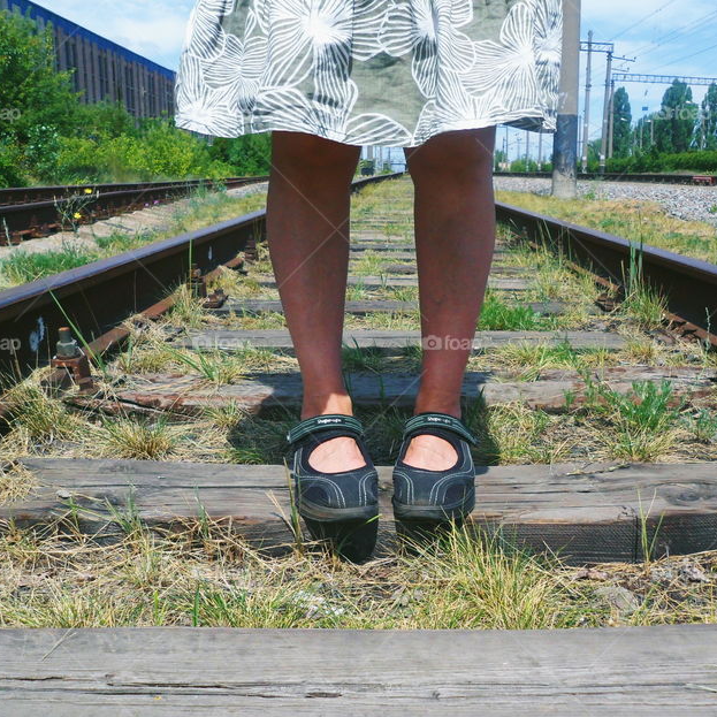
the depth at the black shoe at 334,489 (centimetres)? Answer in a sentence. The black shoe at 334,489 has a depth from the camera of 159.9cm.
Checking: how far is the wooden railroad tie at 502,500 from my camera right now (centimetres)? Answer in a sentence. The estimated depth of the wooden railroad tie at 502,500 from the camera is 171.6cm.
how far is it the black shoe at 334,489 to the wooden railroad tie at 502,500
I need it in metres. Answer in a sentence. The real-world distance between the black shoe at 334,489 and the wooden railroad tie at 502,500 is approximately 0.270m.
